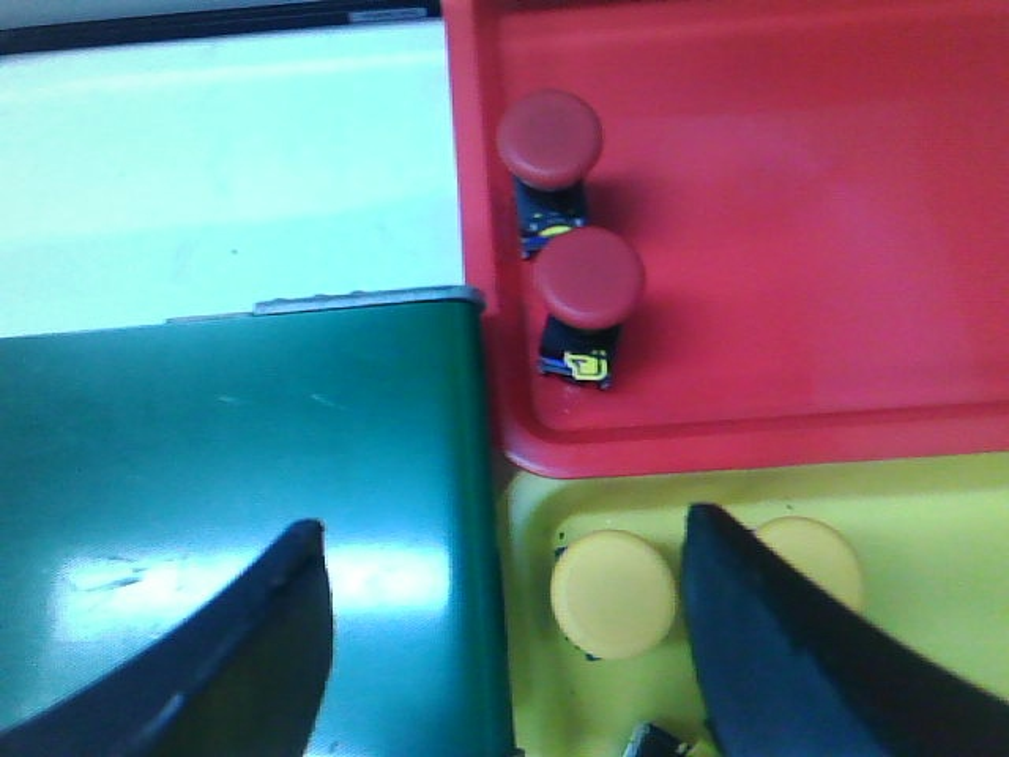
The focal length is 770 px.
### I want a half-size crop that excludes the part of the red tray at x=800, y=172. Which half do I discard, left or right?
right

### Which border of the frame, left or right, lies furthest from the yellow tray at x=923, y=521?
left

